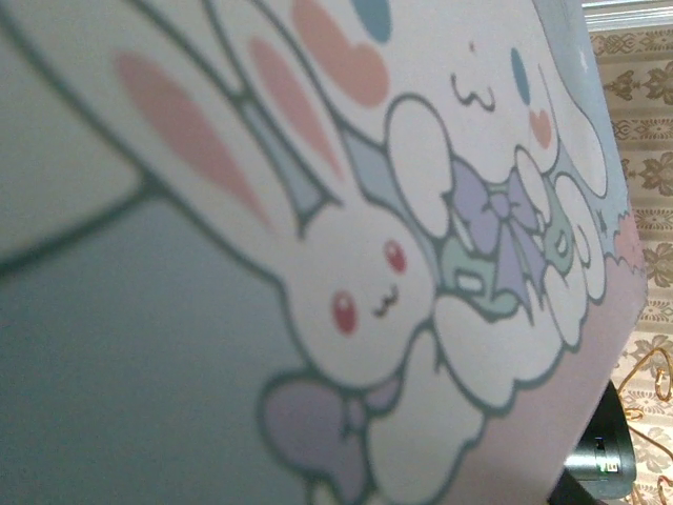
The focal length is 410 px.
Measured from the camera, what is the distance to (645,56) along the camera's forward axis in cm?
63.7

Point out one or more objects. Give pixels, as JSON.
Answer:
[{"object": "box", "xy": [315, 210]}]

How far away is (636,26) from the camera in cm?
63.7

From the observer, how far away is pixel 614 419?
22.4cm

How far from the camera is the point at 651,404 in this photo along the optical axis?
1.994 ft

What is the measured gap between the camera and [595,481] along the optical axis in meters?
0.220

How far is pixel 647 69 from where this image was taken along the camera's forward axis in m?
0.635

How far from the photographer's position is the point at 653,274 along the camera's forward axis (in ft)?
2.017
